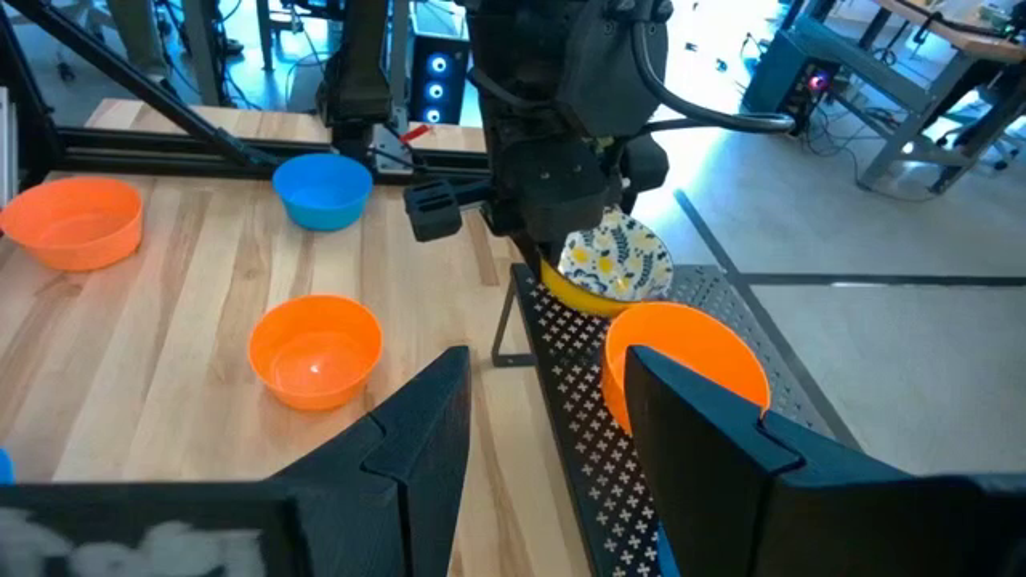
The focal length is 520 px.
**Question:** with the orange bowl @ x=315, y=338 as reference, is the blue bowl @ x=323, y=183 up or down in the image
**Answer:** up

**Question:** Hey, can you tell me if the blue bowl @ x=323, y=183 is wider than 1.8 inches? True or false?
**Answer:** true

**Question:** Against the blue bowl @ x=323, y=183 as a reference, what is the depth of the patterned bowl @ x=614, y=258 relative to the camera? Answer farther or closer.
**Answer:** closer

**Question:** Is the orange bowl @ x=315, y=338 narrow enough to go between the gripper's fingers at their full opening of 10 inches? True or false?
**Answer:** true

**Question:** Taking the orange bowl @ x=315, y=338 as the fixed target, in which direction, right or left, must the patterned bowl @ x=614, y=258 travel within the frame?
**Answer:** left

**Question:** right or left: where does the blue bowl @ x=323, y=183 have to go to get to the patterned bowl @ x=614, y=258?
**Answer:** right

